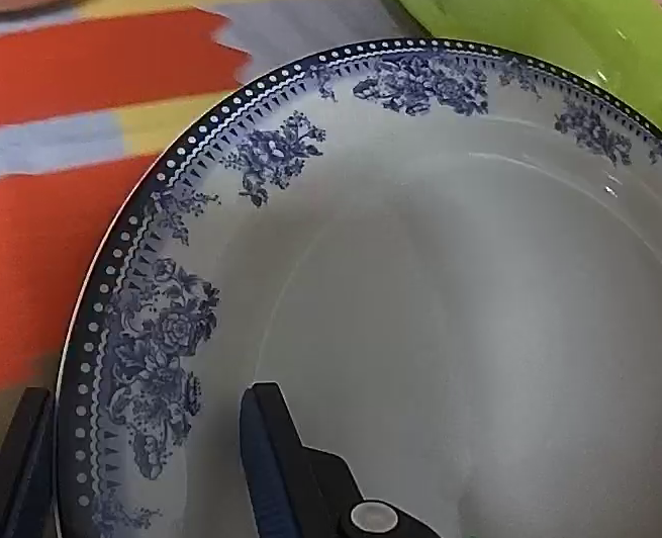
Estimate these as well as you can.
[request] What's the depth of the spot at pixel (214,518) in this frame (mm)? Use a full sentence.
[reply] Measured from the camera, the spot at pixel (214,518) is 109 millimetres away.
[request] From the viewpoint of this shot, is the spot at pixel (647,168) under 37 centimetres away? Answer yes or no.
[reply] Yes
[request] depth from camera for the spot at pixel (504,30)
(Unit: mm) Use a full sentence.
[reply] The spot at pixel (504,30) lies at roughly 285 millimetres from the camera.
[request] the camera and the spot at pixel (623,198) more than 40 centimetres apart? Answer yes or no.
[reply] No
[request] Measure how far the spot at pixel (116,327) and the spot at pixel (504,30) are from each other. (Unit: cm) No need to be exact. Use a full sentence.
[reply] The Euclidean distance from the spot at pixel (116,327) to the spot at pixel (504,30) measures 25 centimetres.
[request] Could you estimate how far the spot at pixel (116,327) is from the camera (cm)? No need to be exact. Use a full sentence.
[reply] The spot at pixel (116,327) lies at roughly 11 centimetres from the camera.
